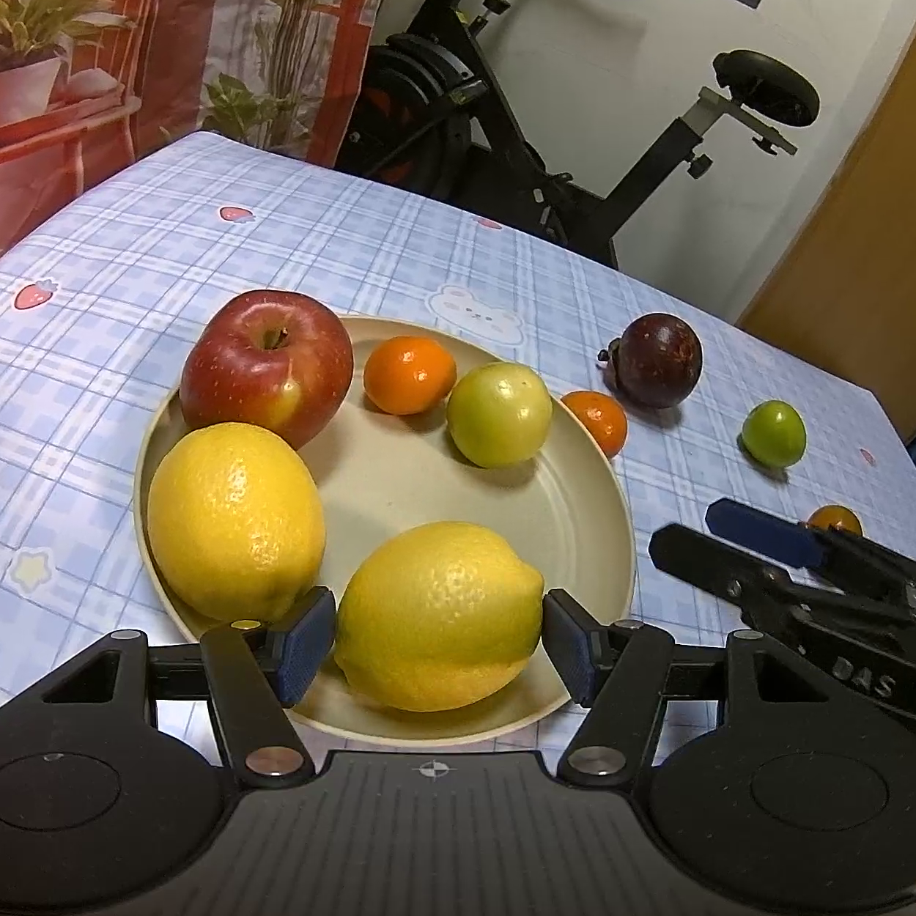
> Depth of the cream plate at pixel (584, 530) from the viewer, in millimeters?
235 mm.
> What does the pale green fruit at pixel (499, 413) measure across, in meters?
0.047 m.
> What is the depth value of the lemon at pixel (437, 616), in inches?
5.2 in.
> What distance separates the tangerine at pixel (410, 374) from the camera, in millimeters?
233 mm.
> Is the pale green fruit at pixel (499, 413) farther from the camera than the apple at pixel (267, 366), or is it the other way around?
The pale green fruit.
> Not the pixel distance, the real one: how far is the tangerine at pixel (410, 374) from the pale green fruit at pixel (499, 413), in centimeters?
4.2 cm.
